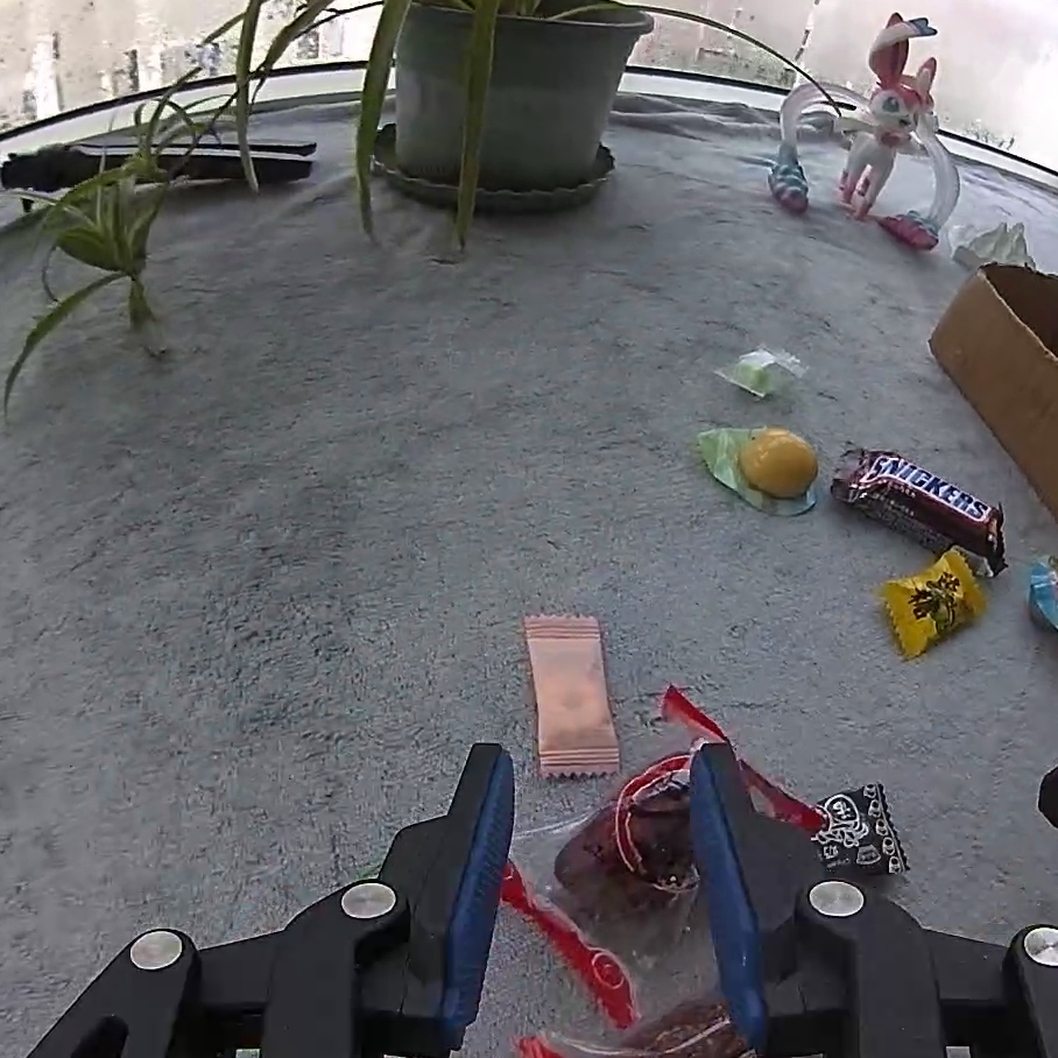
### Sweeping the potted spider plant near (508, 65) away from the green candy wrapper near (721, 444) means moving it which way in the image, right or left?
left

### Would a person facing the camera need to reach to their left to get the cardboard box near (1045, 354)?
yes

### Is it false or true that the potted spider plant lies on the side of the green candy wrapper opposite the right?
true

